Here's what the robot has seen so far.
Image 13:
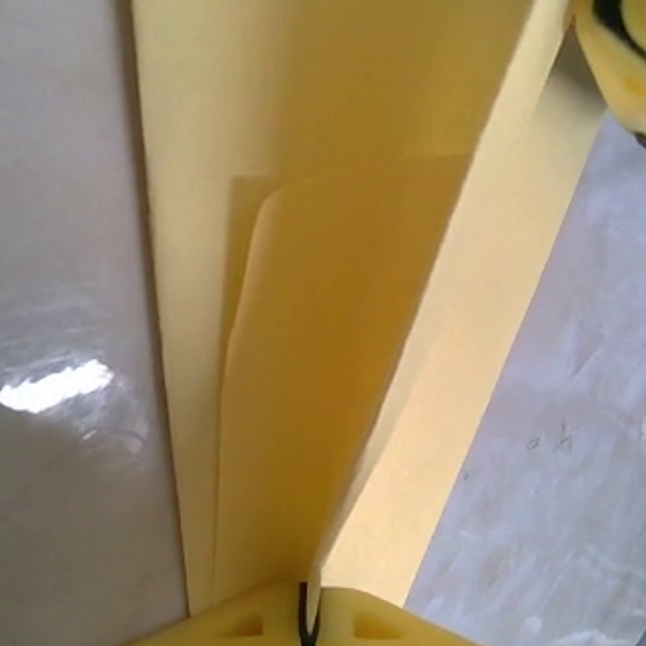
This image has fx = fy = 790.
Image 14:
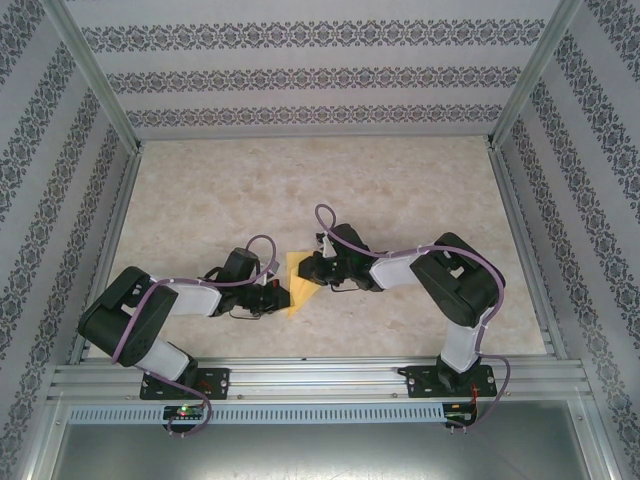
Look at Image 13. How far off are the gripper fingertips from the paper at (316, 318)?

Something like 42 millimetres.

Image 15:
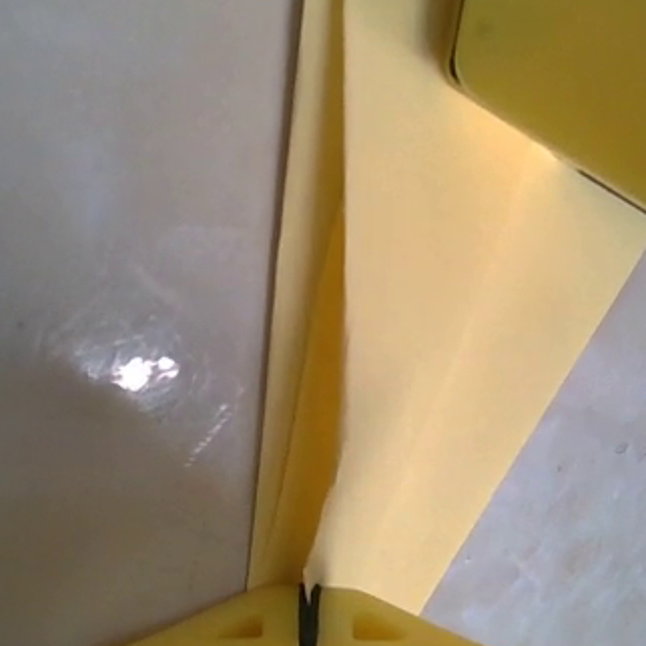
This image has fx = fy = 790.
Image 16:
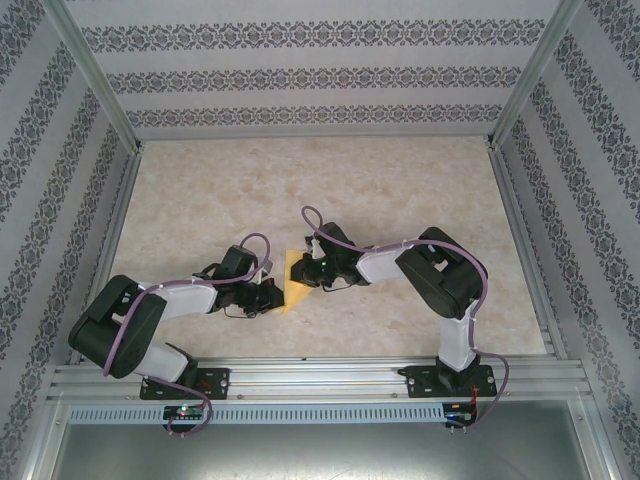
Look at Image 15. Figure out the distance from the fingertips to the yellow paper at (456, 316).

Around 42 millimetres to the yellow paper at (456, 316).

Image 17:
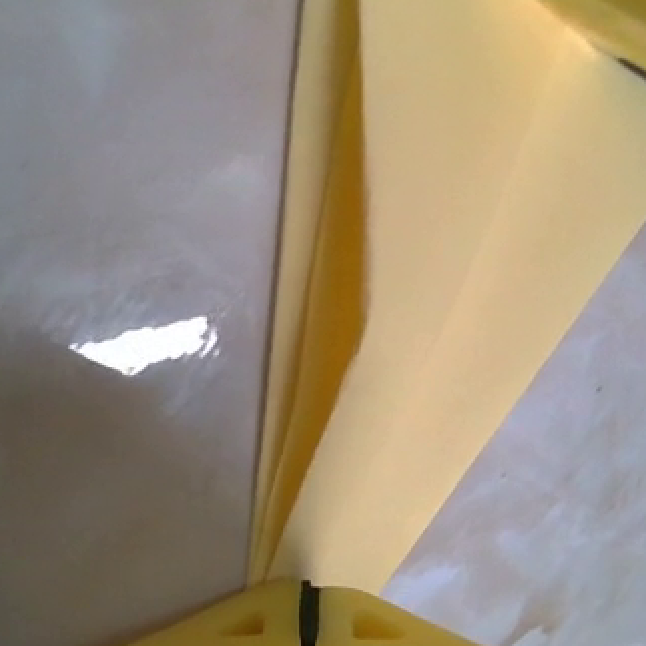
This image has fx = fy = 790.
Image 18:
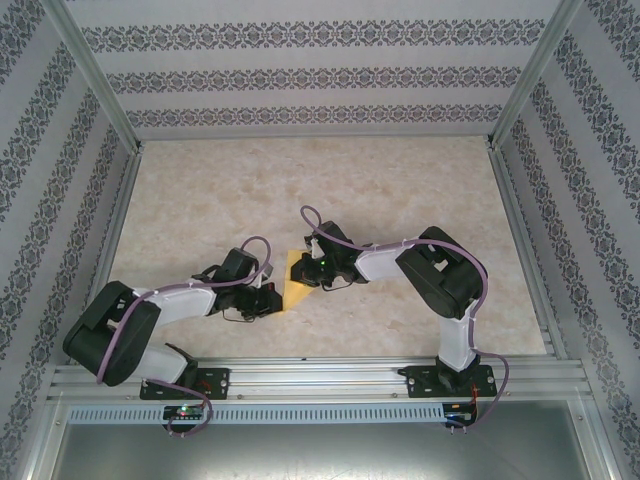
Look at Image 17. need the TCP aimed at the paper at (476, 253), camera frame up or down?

Should be up.

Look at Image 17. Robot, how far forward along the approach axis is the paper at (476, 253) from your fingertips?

Something like 23 millimetres.

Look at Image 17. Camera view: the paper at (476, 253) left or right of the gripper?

Right for the paper at (476, 253).

